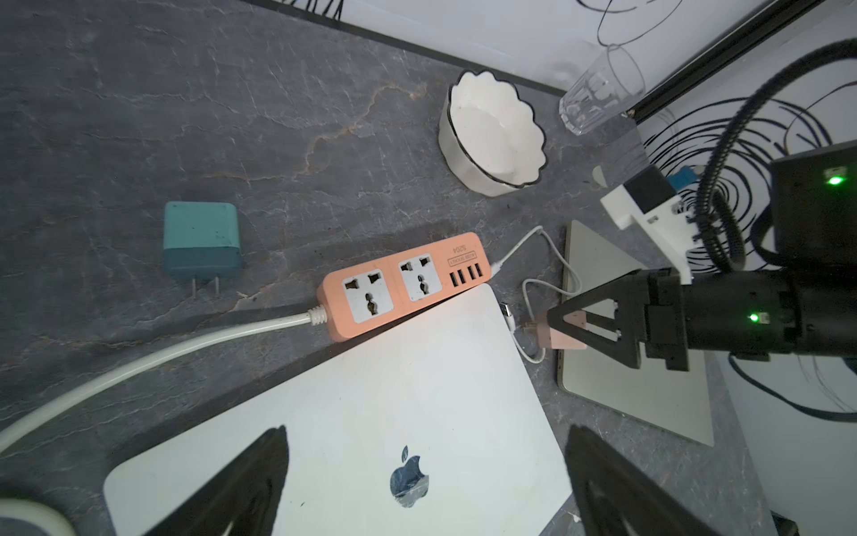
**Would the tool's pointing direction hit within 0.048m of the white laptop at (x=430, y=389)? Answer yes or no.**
No

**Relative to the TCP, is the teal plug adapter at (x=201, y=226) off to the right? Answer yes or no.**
No

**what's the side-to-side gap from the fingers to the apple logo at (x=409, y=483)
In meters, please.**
Maybe 0.012m to the left.

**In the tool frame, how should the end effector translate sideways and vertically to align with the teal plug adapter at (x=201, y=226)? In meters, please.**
You'd move 0.149m to the left and 0.023m up.

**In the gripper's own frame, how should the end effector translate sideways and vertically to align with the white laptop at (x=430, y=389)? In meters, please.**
The gripper should go 0.004m to the right and 0.112m down.

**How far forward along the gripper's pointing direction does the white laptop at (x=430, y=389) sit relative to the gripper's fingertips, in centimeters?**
About 12.3cm.

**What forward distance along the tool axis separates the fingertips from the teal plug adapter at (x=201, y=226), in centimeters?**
12.9cm along the approach axis.

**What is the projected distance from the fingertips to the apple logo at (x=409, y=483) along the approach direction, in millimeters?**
74mm forward.

